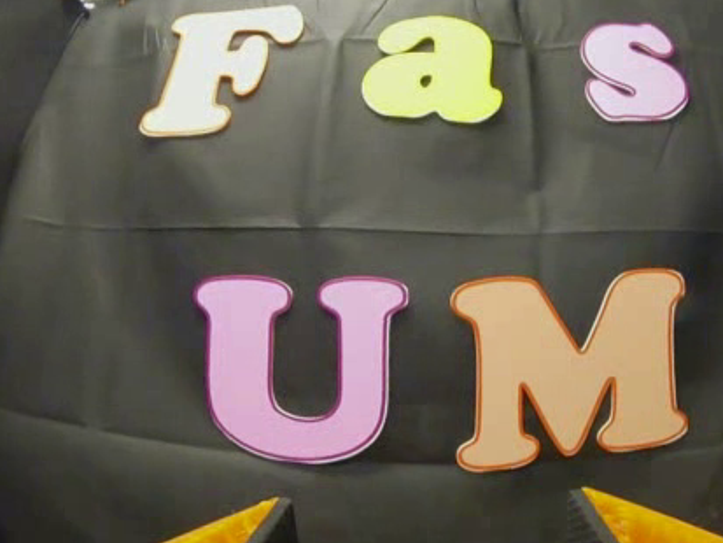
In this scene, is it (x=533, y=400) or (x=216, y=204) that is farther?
(x=216, y=204)

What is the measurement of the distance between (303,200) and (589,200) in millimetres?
418

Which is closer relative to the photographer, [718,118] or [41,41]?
[718,118]

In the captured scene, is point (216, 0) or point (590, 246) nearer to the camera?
point (590, 246)

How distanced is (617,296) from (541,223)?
15.9cm

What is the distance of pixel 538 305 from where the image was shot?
2.339 ft

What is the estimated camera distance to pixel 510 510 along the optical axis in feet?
2.16

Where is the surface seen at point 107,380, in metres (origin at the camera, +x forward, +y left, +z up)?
(0.754, 0.380, -0.189)

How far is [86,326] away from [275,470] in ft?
1.23

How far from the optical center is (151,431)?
728mm

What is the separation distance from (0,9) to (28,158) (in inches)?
12.24

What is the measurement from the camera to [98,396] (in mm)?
745

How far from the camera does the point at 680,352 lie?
673 millimetres

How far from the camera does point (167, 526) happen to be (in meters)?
0.68

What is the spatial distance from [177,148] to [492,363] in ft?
2.04

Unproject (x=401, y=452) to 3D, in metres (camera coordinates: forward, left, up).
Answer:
(0.697, -0.048, -0.273)

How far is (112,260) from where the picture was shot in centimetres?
82.1

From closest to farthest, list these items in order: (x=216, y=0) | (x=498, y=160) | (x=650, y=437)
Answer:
(x=650, y=437) → (x=498, y=160) → (x=216, y=0)

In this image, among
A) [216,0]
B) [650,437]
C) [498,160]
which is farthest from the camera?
[216,0]

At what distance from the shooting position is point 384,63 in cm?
85.3

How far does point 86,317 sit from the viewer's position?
31.04 inches

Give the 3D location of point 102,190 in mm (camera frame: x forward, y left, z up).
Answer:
(856, 440, 145)

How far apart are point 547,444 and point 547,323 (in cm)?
18.6
